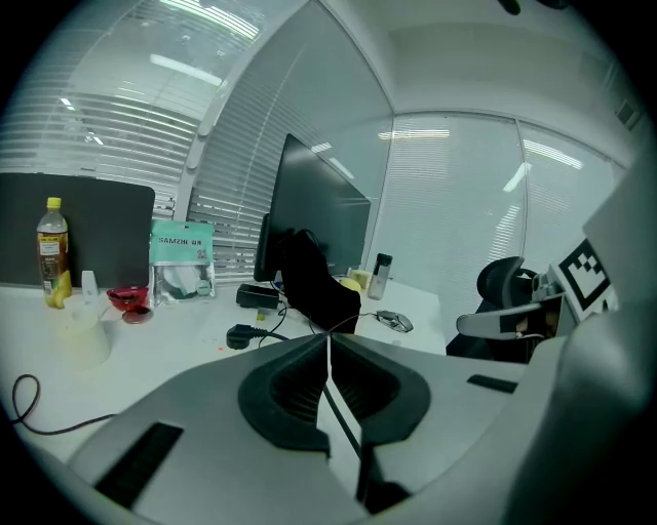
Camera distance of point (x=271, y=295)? About 31.5 cm
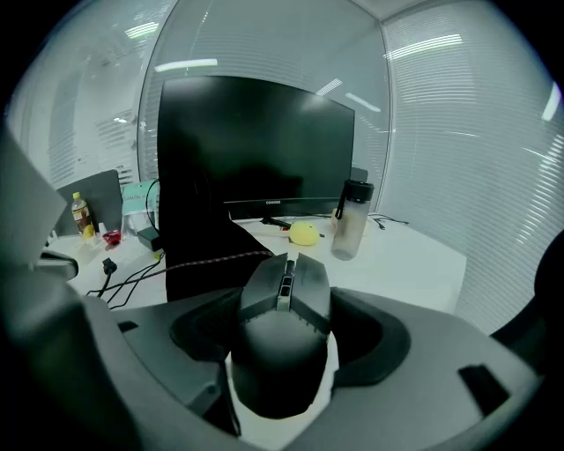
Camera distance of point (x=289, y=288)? About 9.1 cm
